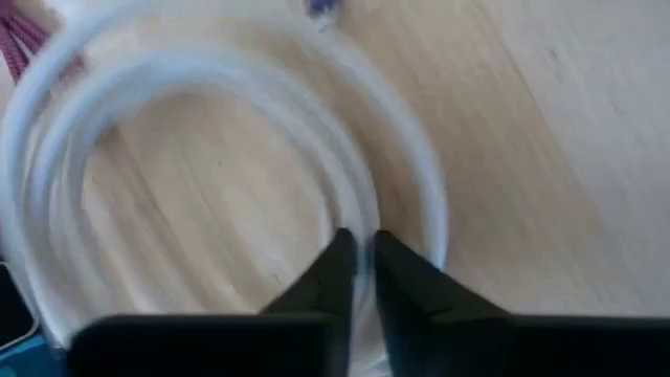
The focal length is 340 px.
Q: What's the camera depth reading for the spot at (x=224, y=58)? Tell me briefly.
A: The camera is 3.8 in from the spot at (x=224, y=58).
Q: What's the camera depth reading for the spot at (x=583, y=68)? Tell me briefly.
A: The camera is 3.0 in from the spot at (x=583, y=68).
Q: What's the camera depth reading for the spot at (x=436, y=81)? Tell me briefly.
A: The camera is 3.4 in from the spot at (x=436, y=81).
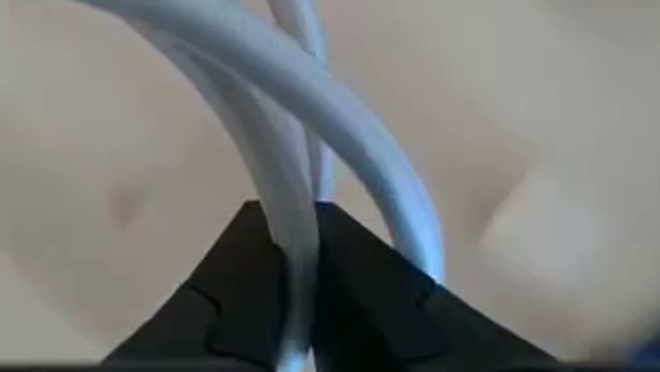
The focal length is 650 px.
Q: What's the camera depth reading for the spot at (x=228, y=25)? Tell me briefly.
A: The camera is 2.5 in from the spot at (x=228, y=25).
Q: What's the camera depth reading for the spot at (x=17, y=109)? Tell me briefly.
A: The camera is 10.5 in from the spot at (x=17, y=109).
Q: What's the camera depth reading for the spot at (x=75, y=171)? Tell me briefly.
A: The camera is 10.7 in from the spot at (x=75, y=171).
